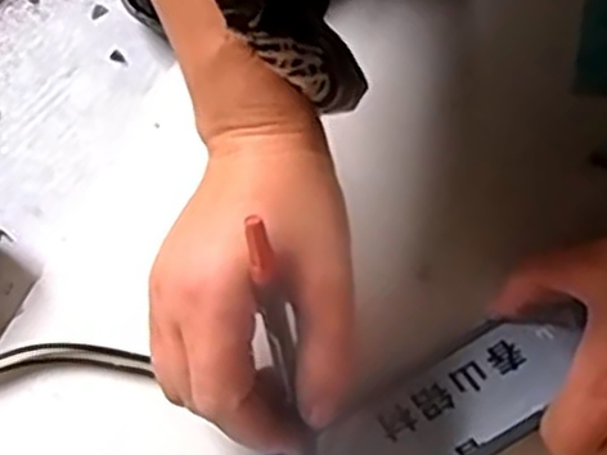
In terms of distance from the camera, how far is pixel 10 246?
448 mm

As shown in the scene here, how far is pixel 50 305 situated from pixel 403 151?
19.4cm

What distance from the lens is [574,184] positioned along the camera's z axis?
0.47m

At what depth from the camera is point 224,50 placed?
354mm

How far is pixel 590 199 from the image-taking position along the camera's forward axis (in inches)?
18.07

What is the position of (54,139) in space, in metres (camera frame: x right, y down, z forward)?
(-0.131, -0.046, 0.475)

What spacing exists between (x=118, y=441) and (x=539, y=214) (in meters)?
0.23

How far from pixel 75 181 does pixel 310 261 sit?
16.9 cm

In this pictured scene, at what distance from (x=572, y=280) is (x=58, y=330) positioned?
0.768 ft

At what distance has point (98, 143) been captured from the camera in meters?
0.47

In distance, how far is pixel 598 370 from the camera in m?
0.38

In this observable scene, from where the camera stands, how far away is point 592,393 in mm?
383

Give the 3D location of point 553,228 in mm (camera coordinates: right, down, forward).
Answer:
(119, 1, 459)

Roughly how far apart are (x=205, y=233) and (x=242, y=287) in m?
0.03

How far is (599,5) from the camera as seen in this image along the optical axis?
0.51 meters

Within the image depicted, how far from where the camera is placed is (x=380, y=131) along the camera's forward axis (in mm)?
482

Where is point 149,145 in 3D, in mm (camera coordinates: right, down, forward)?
(-80, -42, 474)
